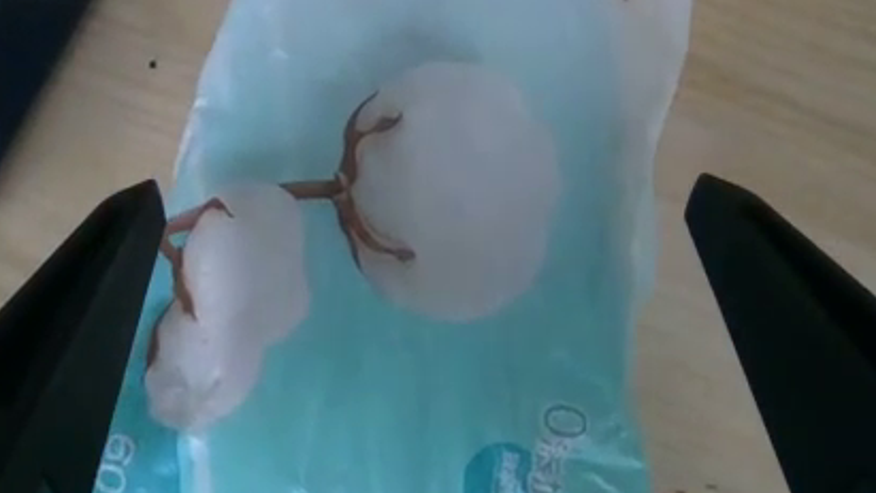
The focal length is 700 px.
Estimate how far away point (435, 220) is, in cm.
13.1
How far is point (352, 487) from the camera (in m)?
0.118
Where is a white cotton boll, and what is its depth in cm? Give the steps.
Location: (459, 176)
Edge pixels: (354, 186), (557, 198)
Span in pixels = √((557 - 354)² + (198 - 186)²) = 203 px
Actual span ≈ 3.9 cm
Depth = focal length × actual span / span in pixels = 700 × 3.9 / 203 = 13.4 cm
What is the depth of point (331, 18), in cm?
15.3
